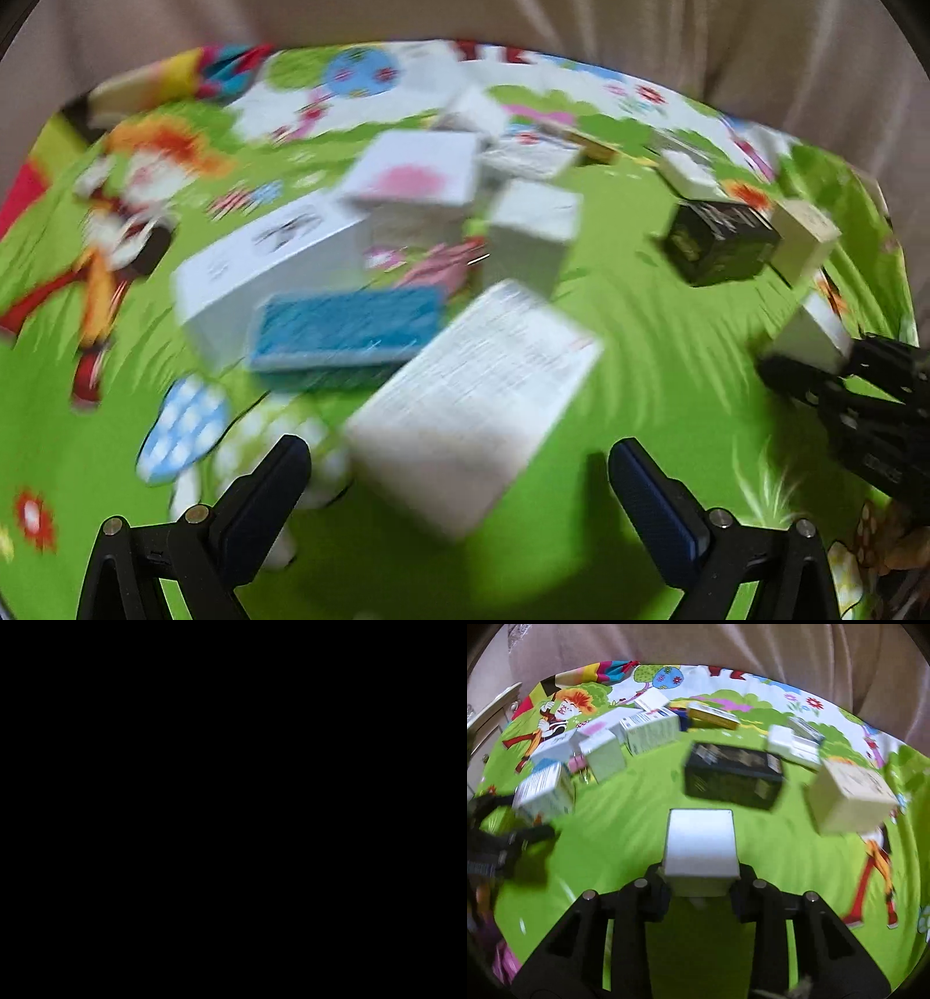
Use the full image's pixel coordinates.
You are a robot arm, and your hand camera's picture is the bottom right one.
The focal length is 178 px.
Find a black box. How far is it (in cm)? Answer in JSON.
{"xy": [733, 780], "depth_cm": 13.5}
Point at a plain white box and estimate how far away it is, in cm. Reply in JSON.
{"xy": [701, 842], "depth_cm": 8.5}
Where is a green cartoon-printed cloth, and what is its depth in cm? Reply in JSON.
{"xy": [629, 842], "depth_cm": 13.3}
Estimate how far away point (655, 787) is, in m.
0.17
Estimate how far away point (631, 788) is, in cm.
17.1
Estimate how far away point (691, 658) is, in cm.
35.8
